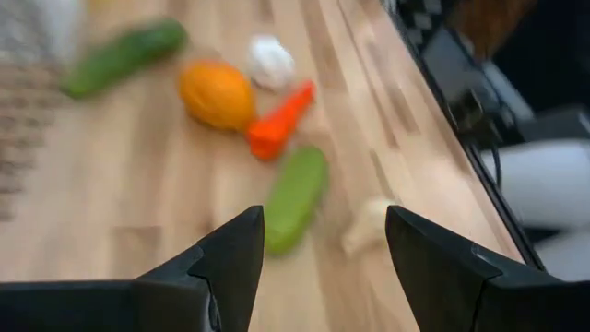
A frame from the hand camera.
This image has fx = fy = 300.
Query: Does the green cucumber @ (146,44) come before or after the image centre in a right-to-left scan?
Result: after
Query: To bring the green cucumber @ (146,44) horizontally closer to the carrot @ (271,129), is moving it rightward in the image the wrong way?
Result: no
